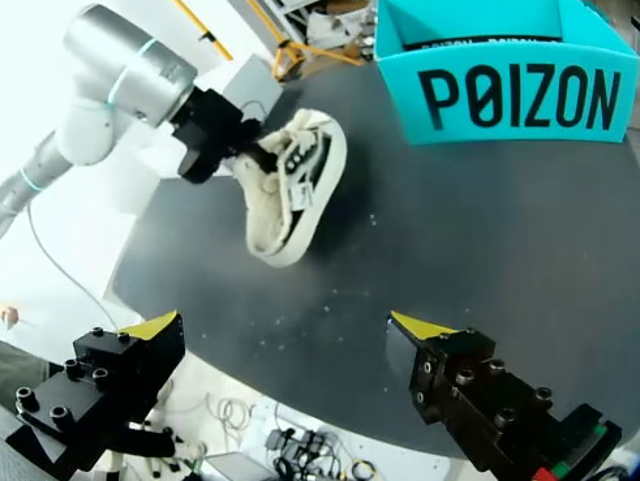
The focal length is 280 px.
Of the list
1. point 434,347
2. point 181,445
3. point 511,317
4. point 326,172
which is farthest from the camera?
point 181,445

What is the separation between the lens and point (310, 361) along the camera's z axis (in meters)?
0.317

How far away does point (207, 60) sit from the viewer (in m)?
1.670

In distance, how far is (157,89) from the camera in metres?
0.231

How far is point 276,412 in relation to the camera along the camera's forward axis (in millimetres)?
927

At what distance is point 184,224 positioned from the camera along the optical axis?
22.93 inches

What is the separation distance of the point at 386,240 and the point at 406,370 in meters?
0.262

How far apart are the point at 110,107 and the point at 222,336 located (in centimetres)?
36.8

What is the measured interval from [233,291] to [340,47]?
7.903ft

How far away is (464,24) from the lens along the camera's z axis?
0.358m

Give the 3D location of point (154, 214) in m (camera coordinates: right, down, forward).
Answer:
(-0.473, -0.070, 0.689)

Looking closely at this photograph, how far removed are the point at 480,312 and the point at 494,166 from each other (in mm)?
193

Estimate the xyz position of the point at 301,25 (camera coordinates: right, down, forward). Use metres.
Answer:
(-0.111, -2.085, 2.089)

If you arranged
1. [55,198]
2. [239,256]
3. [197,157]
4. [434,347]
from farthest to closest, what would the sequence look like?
[55,198] > [239,256] > [197,157] > [434,347]

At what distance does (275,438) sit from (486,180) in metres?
1.015

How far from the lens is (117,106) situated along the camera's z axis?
0.767ft

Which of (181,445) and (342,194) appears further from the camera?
(181,445)

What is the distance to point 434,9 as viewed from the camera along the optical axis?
35.7 centimetres

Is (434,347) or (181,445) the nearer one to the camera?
(434,347)

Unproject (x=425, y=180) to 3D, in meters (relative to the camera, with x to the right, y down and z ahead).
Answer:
(0.147, -0.079, 0.354)

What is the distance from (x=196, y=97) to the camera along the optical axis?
0.905ft

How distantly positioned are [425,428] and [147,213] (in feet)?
2.810

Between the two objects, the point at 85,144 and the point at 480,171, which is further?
the point at 480,171
